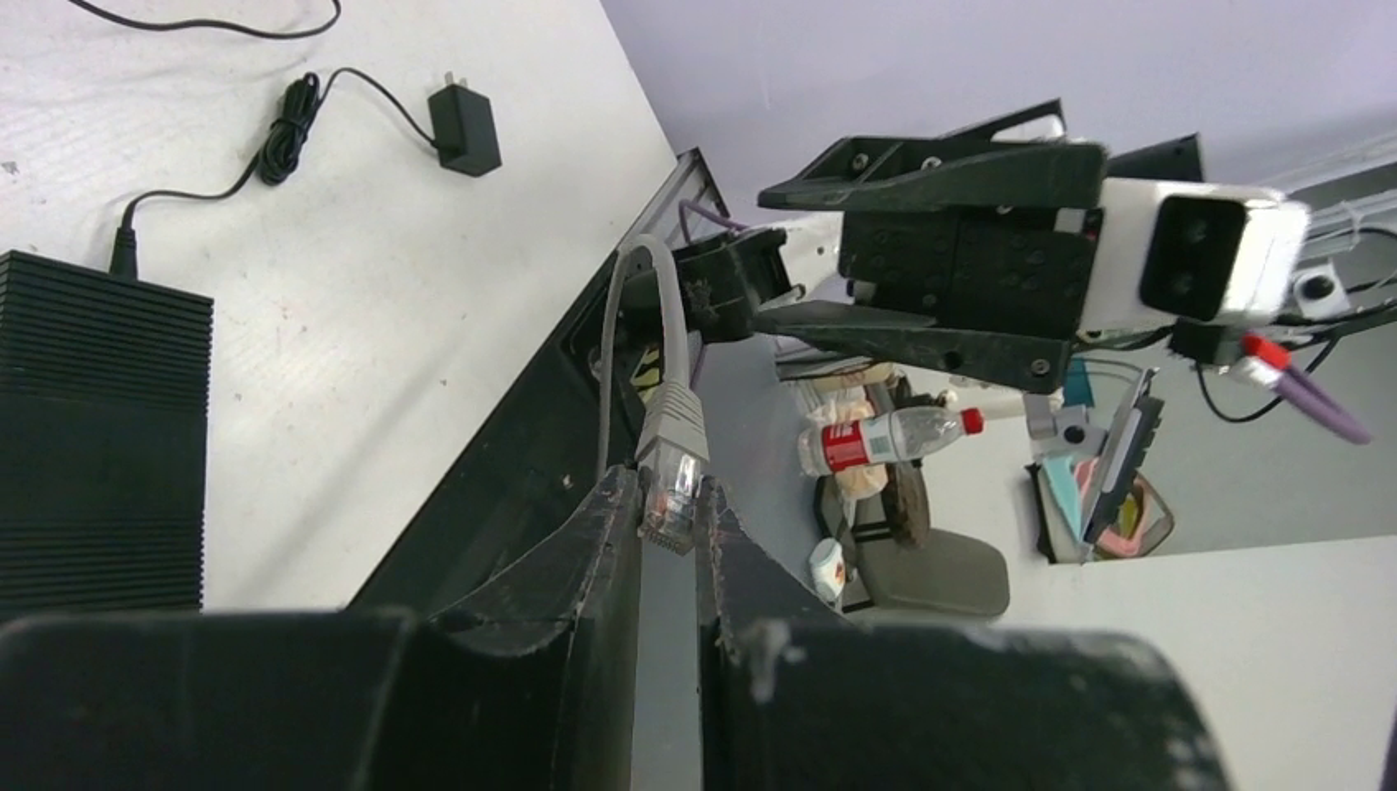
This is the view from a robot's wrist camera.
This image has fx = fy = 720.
Of the ribbed black box and the thin black plug @ (463, 119), which sits deeper in the scene? Answer: thin black plug
Do you know how wide the thin black plug @ (463, 119) is? Give it in cm. Answer: 4.0
What's the length of the vector from the ribbed black box @ (104, 336) to the thin black plug @ (463, 119)? Give it in cm. Answer: 26.4
